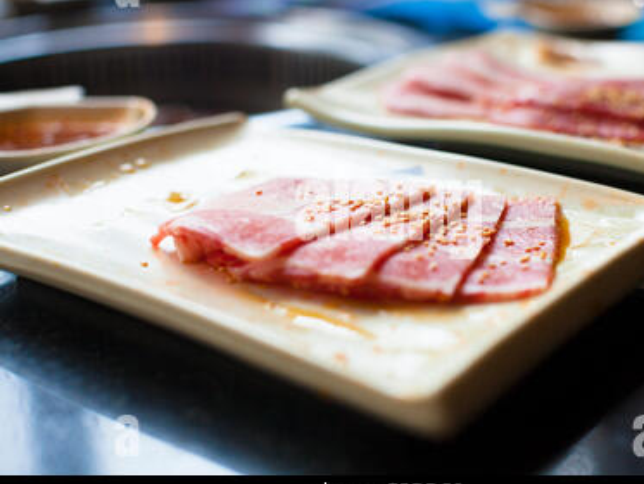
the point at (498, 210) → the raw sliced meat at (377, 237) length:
0.043 m
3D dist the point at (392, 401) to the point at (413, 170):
0.122 m
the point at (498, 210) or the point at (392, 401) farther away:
the point at (498, 210)
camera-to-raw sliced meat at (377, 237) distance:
0.324 m
